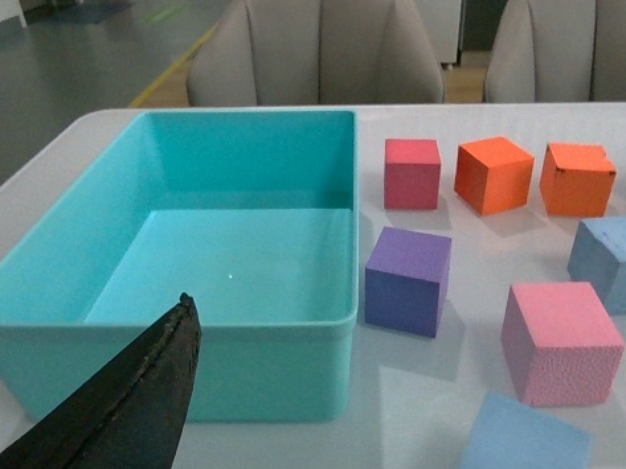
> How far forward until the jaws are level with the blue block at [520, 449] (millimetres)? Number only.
92
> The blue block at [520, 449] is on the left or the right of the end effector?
right
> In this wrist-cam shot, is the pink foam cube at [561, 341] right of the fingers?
Yes
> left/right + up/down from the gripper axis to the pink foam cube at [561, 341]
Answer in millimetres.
126 to the right and 187 down
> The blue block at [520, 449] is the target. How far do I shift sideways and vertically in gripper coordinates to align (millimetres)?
80 to the right and 191 down
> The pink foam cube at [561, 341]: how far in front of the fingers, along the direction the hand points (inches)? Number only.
6.5
